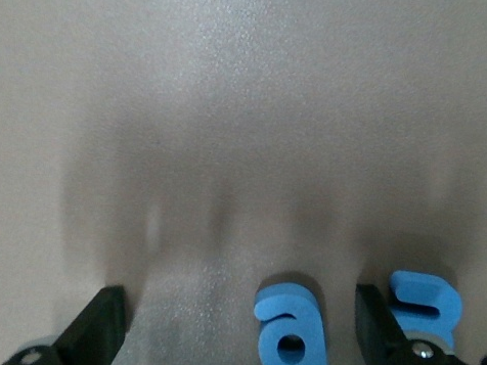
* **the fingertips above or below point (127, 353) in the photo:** Above.
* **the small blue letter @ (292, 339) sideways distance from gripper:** Right: 2.0 cm.
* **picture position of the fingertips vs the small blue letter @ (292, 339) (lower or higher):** Higher.
